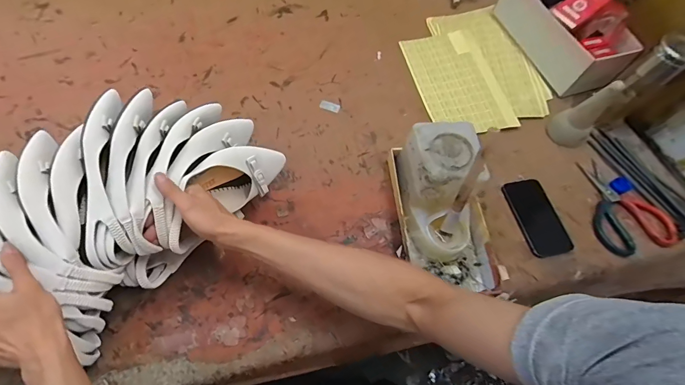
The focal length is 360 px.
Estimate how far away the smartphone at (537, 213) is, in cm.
65.0
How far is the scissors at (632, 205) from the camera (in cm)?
65.2
